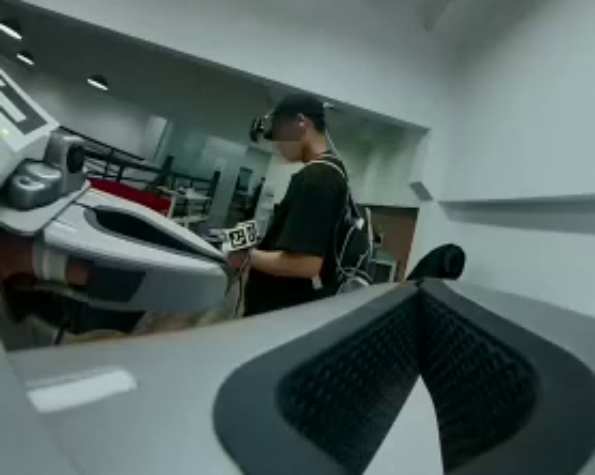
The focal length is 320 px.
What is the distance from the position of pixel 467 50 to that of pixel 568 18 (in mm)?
1625

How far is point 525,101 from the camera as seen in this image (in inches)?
55.69

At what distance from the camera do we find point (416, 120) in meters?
2.758

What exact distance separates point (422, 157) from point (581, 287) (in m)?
2.012

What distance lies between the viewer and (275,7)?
2694mm

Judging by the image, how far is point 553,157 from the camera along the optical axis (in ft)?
3.778

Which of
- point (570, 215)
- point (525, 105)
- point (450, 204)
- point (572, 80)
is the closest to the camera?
point (572, 80)

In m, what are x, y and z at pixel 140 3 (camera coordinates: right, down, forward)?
(-1.761, -2.084, 2.754)

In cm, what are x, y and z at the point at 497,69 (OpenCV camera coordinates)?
(140.9, -118.2, 179.5)

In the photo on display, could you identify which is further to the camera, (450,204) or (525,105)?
(450,204)

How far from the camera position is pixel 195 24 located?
2.763 metres

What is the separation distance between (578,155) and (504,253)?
0.938 metres

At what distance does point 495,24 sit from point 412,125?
4.103 ft

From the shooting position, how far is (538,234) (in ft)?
4.752

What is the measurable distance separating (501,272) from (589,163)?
1.025 m

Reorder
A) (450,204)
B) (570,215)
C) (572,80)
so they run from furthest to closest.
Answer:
(450,204) > (570,215) > (572,80)

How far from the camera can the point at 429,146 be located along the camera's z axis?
2726 mm

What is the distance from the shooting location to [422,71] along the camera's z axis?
2.681 metres

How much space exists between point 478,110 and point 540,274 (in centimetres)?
140.8

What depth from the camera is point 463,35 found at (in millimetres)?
2441

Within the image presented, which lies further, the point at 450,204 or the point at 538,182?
the point at 450,204

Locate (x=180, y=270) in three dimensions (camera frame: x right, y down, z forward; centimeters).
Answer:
(-6.5, 2.0, 19.7)
